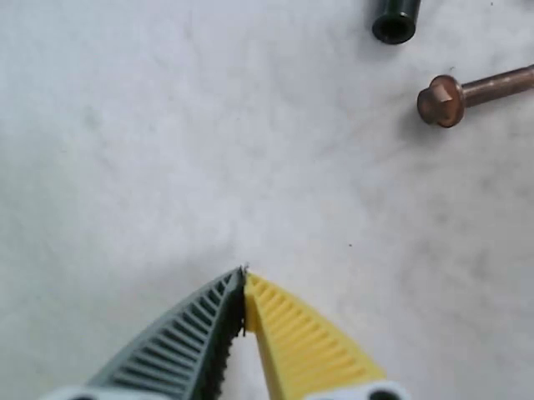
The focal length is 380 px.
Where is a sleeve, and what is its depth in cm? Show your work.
Position in the image: (395, 17)
Edge pixels: (374, 22), (415, 22)
Apparent size = 415 - 374 = 41 px
True size ≈ 1.7 cm
Depth = focal length * true size / apparent size = 380 * 1.7 / 41 = 15.8 cm
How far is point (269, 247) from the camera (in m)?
0.149
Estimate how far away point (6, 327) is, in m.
0.144
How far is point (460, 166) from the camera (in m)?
0.154
